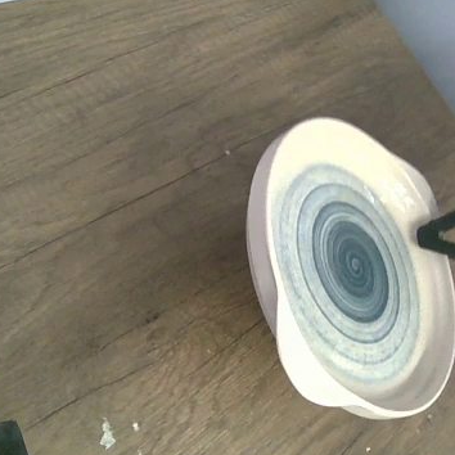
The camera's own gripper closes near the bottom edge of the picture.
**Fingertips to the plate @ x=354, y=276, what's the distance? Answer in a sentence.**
From the end effector fingertips to the plate @ x=354, y=276 it is 232 mm.

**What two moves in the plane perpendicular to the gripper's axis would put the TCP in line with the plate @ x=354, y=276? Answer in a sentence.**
In the gripper's own frame, pointing the fingers straight at the plate @ x=354, y=276 calls for a shift of 61 mm right and 68 mm down.

